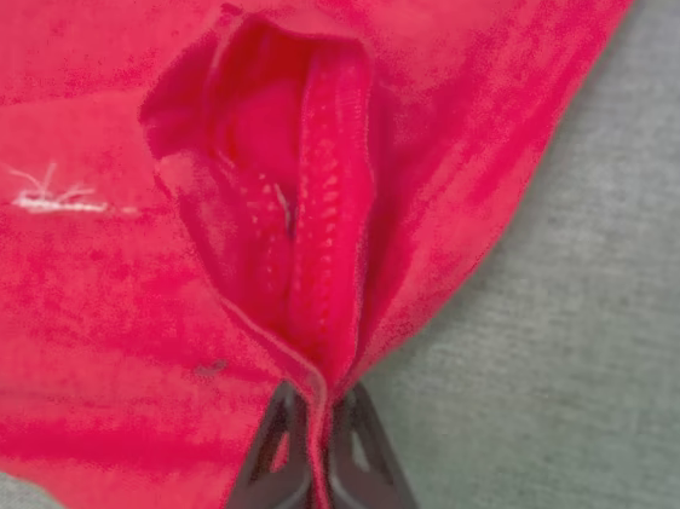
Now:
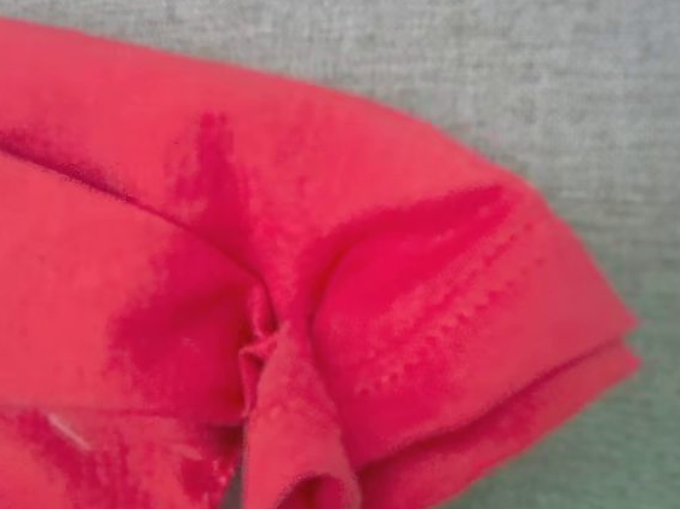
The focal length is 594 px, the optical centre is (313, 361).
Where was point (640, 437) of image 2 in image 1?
[522, 353]
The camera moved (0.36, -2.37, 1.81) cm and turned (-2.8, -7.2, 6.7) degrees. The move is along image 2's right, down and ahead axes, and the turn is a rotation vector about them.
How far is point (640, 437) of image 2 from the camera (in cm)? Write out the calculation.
In image 1: (522, 353)
Lens distortion: small
Without the rotation = (522, 353) rotated by (2.8, 7.2, -6.7) degrees = (607, 292)
Shift in y = 292 − 437 = -145 px
Pixels from centre = 292 − 361 = -69 px
Depth = (focal length × move down − pixels from centre × move ahead) / shift = (594 × (-2.37) − (-69) × 1.81) / (-145) = (-1407.78 − (-124.89)) / (-145) = -1282.89 / (-145) = 8.8 cm
